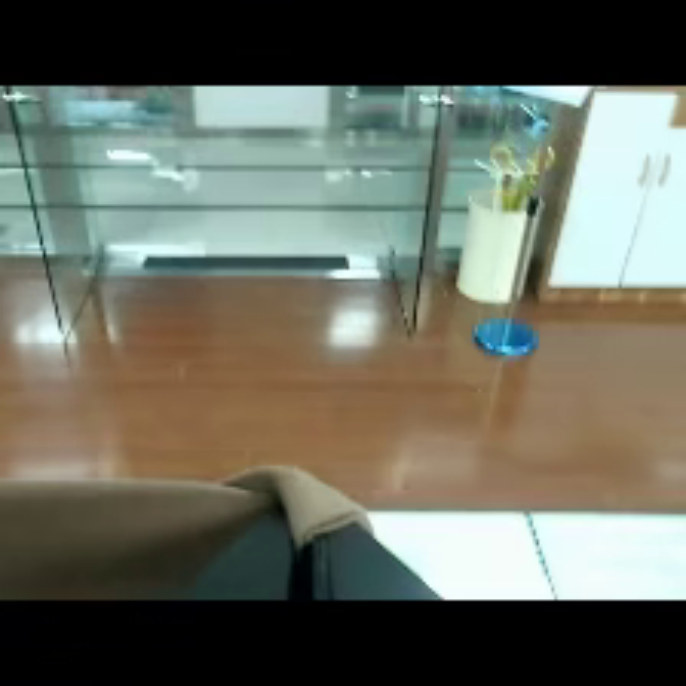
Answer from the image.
- For this image, is the camera closer to pixel (323, 206) or not, when compared with pixel (589, 543)?
= no
- For this image, is the camera closer to pixel (568, 543) or not, when compared with pixel (277, 148)?
= yes
- Pixel (601, 583) is less than 50 cm from camera, true?
= no
- If I'm looking through this camera, how far away is pixel (574, 552) in cm? Digits only.
= 91.7
- Could you estimate how far pixel (439, 558) is from the camera in cm? Digits only.
= 89.6
